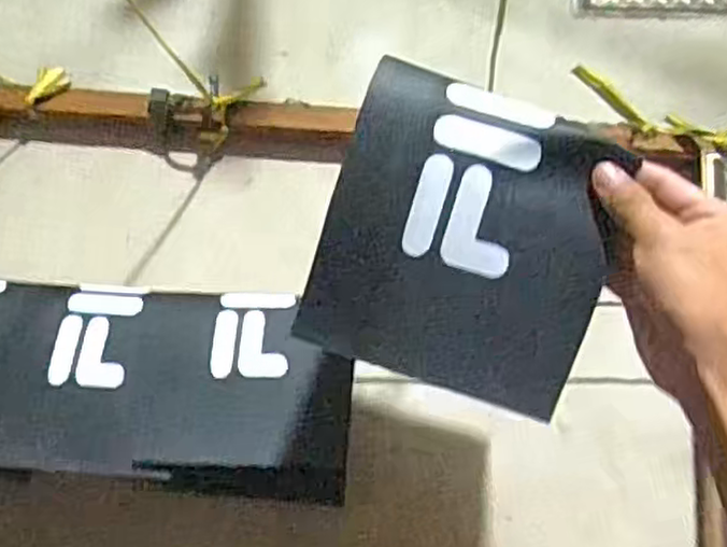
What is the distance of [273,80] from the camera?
745 millimetres

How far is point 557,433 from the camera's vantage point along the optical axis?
2.017ft

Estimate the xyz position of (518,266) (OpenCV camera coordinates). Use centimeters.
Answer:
(8.3, -0.4, 39.5)

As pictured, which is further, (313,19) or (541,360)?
(313,19)

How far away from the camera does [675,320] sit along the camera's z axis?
344mm

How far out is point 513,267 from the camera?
395 mm

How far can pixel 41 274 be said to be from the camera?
27.53 inches

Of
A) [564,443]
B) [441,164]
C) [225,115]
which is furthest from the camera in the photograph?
[225,115]

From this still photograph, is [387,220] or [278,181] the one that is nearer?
[387,220]

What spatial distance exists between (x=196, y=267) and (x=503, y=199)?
38.1cm

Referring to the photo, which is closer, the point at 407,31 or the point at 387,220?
the point at 387,220

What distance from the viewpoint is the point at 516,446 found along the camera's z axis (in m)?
0.614

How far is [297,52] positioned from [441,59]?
146mm

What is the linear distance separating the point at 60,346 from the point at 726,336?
467mm

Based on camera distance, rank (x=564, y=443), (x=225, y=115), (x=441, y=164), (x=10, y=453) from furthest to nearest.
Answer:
(x=225, y=115)
(x=564, y=443)
(x=10, y=453)
(x=441, y=164)

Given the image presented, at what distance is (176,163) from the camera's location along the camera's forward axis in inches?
28.76

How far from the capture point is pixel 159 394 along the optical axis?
1.832ft

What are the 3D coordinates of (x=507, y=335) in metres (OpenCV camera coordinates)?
(0.077, 0.033, 0.399)

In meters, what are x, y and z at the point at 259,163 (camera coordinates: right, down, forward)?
(-0.100, -0.106, 0.716)

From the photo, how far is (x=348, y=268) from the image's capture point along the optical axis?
40.7 cm

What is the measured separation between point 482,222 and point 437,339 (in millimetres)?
68

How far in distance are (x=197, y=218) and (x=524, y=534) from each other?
406 mm

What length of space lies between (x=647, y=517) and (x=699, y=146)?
309mm
